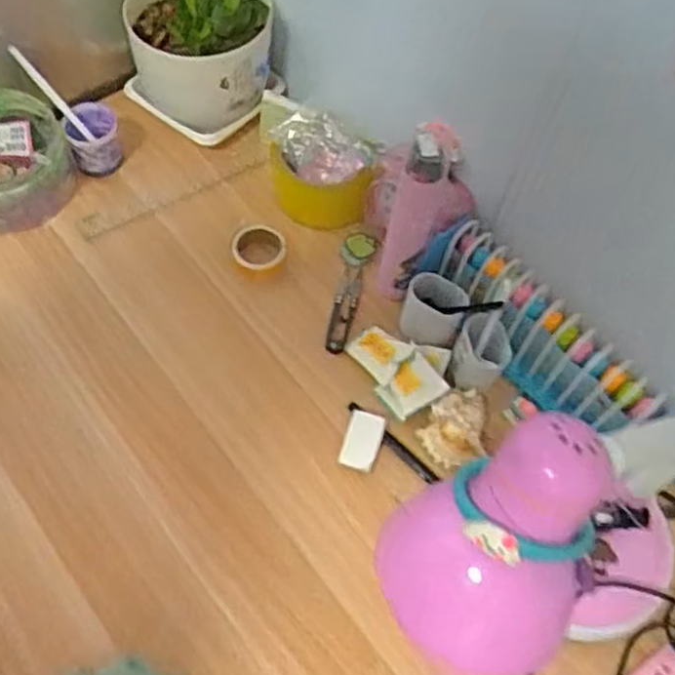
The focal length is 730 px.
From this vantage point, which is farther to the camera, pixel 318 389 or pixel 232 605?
pixel 318 389

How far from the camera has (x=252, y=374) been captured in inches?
25.28

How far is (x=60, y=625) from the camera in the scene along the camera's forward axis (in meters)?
0.531

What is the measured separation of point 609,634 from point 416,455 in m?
0.196

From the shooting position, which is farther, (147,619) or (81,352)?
(81,352)

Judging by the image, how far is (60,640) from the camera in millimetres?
527

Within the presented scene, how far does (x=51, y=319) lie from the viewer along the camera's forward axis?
65.0 cm

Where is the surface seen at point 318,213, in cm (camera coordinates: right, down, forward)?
(-1.9, -12.3, 72.7)

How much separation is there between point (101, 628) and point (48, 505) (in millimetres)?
106

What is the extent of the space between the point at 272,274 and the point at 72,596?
1.081 feet

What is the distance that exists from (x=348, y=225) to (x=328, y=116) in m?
0.104

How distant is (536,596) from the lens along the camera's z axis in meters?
0.382

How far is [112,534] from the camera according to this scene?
22.23 inches

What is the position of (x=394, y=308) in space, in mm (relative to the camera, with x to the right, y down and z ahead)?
(52, -26, 675)

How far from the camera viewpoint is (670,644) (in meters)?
0.553

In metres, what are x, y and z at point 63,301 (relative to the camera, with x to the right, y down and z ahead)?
(-0.250, -0.033, 0.656)

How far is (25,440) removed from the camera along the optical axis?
1.936 feet

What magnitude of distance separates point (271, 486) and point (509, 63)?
0.626 meters

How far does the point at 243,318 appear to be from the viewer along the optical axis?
67.2 centimetres

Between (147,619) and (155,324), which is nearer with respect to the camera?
(147,619)

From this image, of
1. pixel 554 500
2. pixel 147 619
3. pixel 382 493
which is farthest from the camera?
pixel 382 493

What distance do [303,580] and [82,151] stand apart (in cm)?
45.7

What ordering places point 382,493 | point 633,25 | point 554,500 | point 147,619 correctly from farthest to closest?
point 633,25 → point 382,493 → point 147,619 → point 554,500
